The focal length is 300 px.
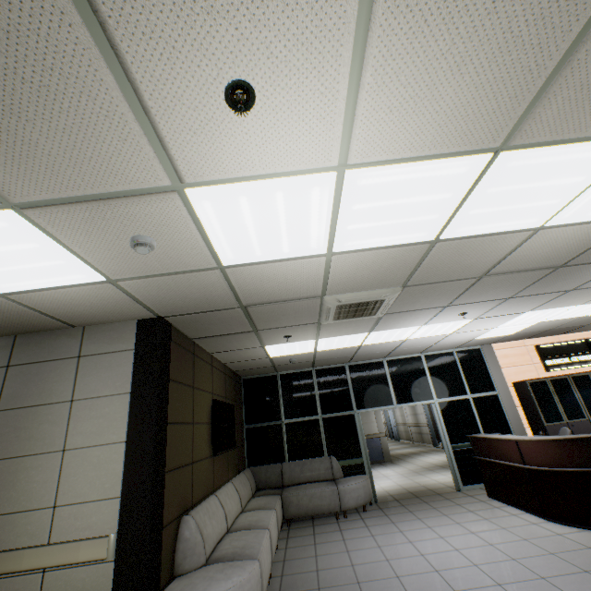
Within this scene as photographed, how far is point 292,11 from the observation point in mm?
1098

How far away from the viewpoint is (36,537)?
2760mm

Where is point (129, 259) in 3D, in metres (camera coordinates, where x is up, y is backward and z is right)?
(0.30, -2.41, -1.35)

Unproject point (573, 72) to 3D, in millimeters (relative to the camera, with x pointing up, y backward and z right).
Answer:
(1090, -1444, 1361)

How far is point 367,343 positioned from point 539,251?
3.57 metres

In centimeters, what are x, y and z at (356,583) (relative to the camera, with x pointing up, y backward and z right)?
(-360, -370, 77)

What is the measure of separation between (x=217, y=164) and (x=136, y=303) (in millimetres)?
2117

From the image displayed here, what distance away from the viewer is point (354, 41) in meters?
1.22

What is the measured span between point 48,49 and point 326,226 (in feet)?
5.71

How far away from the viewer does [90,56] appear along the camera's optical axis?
115cm

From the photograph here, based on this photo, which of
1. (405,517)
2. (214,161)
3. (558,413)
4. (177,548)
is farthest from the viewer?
(558,413)

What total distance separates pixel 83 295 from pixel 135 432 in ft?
4.89

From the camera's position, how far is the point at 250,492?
6.20 metres

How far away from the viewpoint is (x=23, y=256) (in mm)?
2203

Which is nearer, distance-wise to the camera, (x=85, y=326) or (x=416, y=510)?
(x=85, y=326)

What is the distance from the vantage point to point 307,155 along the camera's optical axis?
66.7 inches

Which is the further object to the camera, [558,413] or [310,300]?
[558,413]

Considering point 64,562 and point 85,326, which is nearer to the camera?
point 64,562

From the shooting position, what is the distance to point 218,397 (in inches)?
224

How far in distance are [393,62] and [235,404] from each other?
23.0ft

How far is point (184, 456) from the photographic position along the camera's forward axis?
3781 mm

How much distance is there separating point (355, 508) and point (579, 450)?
449 cm

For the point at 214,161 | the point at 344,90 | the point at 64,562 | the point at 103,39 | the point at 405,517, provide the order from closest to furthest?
the point at 103,39 < the point at 344,90 < the point at 214,161 < the point at 64,562 < the point at 405,517
